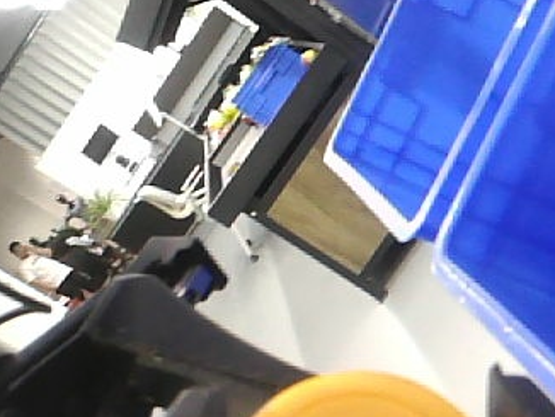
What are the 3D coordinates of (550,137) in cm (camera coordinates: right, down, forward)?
(17.3, -4.6, 51.8)

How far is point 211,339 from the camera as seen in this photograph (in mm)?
205

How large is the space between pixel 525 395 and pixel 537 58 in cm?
43.0

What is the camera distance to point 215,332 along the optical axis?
0.206m

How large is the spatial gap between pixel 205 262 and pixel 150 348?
0.96 inches

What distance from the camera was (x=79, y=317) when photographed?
0.219 meters

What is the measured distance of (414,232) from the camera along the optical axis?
575 millimetres

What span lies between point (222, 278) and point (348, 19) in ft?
2.568

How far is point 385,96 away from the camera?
93.0 centimetres

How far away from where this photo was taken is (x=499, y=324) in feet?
1.317

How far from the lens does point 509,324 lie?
1.281 ft

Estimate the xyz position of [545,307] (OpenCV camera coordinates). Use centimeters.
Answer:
(15.8, 5.8, 47.9)

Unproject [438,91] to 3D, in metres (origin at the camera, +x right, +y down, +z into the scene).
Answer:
(0.180, -0.132, 0.922)

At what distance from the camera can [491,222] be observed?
0.515 m

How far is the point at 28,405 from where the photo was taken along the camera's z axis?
208 millimetres
